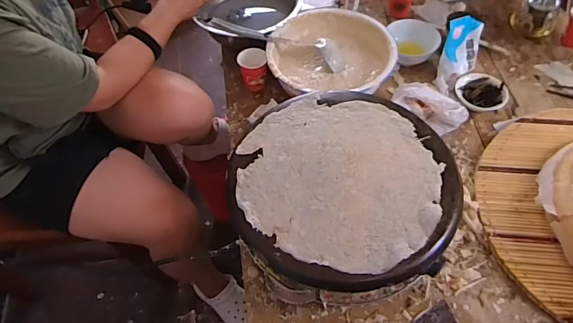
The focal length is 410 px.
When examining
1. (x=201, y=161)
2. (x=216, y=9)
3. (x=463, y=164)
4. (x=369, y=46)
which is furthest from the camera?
(x=201, y=161)

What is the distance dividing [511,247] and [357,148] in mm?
338

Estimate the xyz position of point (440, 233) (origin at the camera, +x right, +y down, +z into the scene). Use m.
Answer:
(0.236, 0.110, 0.622)

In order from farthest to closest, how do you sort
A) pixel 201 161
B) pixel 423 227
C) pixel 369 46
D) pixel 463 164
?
pixel 201 161
pixel 369 46
pixel 463 164
pixel 423 227

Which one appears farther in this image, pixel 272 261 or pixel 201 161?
pixel 201 161

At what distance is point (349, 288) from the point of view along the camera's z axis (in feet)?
1.95

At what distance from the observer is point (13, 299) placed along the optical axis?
1342mm

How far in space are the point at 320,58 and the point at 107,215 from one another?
2.044 feet

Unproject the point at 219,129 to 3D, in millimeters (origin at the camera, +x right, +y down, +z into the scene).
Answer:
(-203, -96, 1229)

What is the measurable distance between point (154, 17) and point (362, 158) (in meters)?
0.54

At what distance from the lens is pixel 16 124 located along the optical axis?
79.9 cm

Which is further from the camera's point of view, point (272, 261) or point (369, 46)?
point (369, 46)

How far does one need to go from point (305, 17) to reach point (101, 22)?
1088 millimetres

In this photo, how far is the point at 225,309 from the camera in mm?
1174

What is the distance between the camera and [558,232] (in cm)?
72.5

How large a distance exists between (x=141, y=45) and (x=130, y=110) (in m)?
0.14

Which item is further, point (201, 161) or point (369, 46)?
point (201, 161)

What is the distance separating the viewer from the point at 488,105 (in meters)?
0.94

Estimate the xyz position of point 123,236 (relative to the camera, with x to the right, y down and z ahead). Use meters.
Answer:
(-0.335, 0.154, 0.836)

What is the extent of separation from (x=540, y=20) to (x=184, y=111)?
94.5 cm

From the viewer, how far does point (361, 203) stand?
25.50 inches

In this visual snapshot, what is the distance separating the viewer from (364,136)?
0.73m

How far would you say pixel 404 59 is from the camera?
3.409 ft
